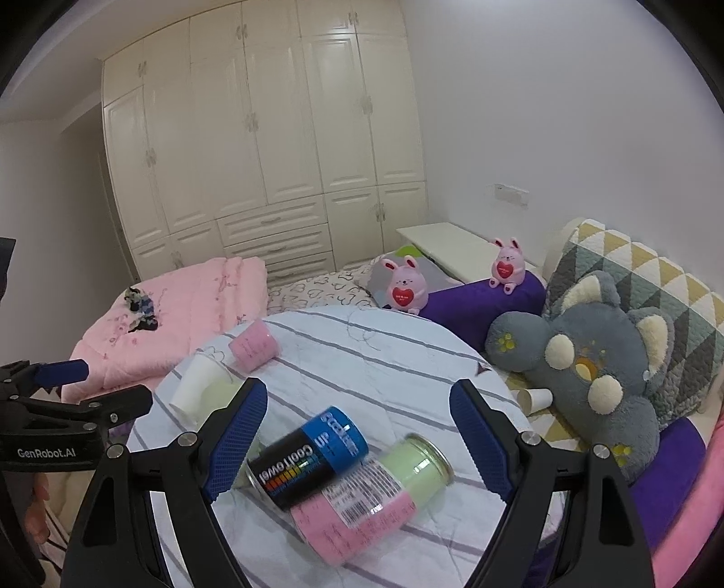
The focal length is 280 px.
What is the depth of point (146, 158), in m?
1.348
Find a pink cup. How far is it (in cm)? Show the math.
Pixel: (254, 346)
Edge pixels: (243, 331), (264, 363)
Apparent size = √((264 - 243)² + (363 - 331)²) = 38 px
Physical size ≈ 5.8 cm
Distance from the camera = focal length × physical size / apparent size = 280 × 5.8 / 38 = 42.7 cm
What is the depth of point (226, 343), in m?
0.478
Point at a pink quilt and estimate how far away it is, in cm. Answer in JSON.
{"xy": [199, 301], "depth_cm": 103.5}
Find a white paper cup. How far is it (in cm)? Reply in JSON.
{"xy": [204, 370], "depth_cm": 32.9}
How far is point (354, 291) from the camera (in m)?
1.464
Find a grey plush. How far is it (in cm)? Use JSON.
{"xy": [531, 331], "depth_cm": 66.6}
